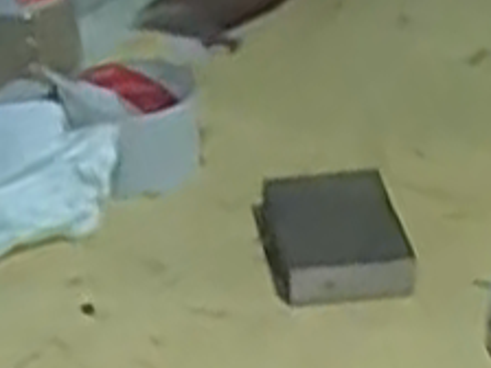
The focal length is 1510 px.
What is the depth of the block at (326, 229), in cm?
85.6
